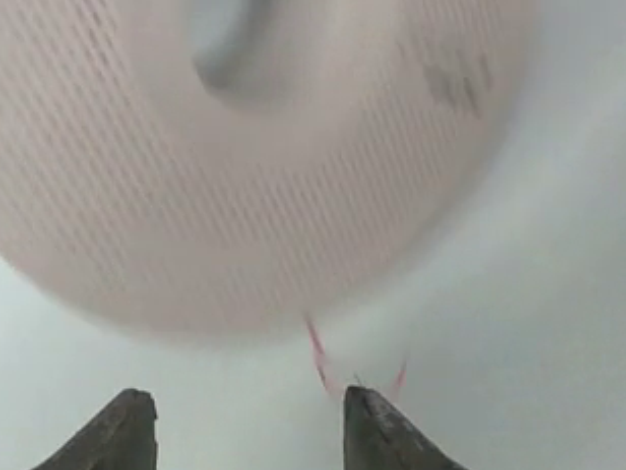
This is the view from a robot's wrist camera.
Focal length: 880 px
Guess how far the point at (196, 332) is from the lens. Give it in millimetres. No need to be exact.
247 millimeters
Guess how far the point at (624, 373) is from the lens. Give it in millimetres. No need to be exact.
294 millimeters
Guess how far the point at (421, 88) is from the lens. Give it in millimetres. No need to be exact.
283 millimeters
Guess how far the point at (533, 357) is from the lens. Give it in millimetres. No need to be exact.
304 millimeters
Guess how far the point at (478, 383) is from the lens. Give it in millimetres. No need to be exact.
303 millimeters
Guess how far the point at (13, 125) is from the lens. Give it in millimetres. No need to be exact.
210 millimeters
the point at (92, 53) further than 480 millimeters from cam
(Y/N)
N
Estimate the true distance between the point at (421, 88) and the point at (92, 53). Give it in millimetres. No need to be exact.
110 millimeters
